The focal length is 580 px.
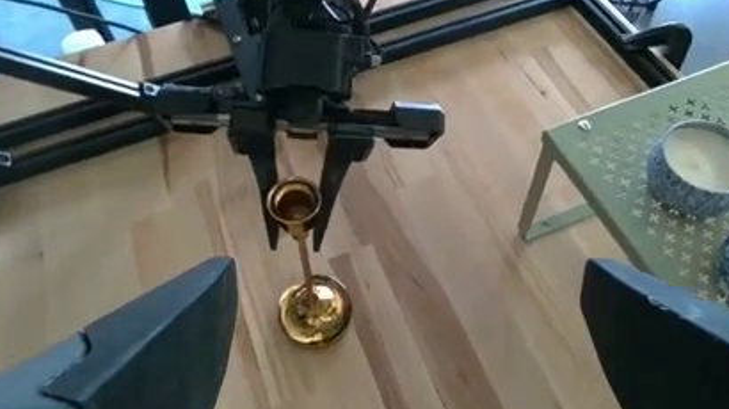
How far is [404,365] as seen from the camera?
0.50 m

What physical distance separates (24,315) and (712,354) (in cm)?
60.2

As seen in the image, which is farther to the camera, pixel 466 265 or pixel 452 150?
pixel 452 150

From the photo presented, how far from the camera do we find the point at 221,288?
9.6 cm

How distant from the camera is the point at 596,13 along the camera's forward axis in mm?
695

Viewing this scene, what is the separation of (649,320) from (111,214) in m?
0.60

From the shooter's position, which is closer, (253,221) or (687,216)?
(687,216)

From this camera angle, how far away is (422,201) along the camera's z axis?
58.4cm

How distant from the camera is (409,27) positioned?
71.8 centimetres

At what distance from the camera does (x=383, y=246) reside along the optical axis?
55.9 centimetres

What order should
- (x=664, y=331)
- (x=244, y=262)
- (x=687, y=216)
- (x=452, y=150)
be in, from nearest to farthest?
(x=664, y=331) → (x=687, y=216) → (x=244, y=262) → (x=452, y=150)

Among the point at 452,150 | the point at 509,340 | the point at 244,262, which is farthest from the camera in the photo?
the point at 452,150

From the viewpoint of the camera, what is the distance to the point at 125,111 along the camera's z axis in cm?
66.7

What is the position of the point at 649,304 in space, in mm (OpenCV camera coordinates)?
(43, 15, 86)

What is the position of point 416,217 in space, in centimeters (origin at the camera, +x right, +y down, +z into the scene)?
(5.2, 1.3, 57.4)

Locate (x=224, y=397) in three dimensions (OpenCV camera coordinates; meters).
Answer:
(-0.117, 0.162, 0.492)

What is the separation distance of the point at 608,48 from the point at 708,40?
1502mm

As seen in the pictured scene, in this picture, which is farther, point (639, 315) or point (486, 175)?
point (486, 175)

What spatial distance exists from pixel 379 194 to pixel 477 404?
0.22 m

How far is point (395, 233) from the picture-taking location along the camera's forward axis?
22.28 inches

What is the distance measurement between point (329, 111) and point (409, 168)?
0.797ft

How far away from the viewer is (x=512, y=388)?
1.573 ft

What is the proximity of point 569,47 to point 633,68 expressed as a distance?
0.255ft
